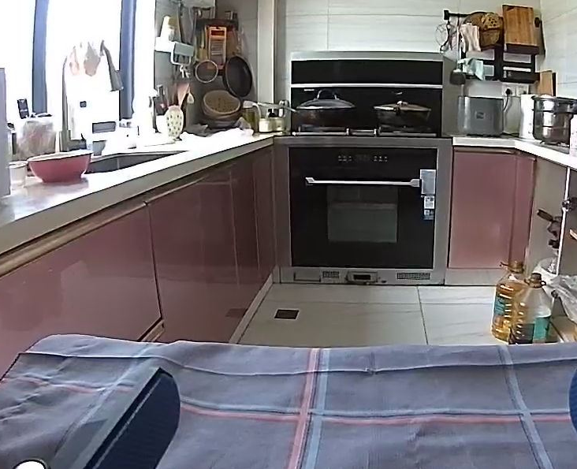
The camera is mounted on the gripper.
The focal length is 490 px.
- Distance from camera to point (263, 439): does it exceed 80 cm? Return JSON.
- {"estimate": false}
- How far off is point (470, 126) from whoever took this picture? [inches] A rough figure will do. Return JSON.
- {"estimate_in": 93}
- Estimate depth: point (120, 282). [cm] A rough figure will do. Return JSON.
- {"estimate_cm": 101}
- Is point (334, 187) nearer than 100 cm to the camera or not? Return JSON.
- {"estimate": false}
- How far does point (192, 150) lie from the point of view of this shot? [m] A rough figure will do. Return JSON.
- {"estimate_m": 1.70}
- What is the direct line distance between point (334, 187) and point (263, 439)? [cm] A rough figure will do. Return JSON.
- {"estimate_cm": 216}
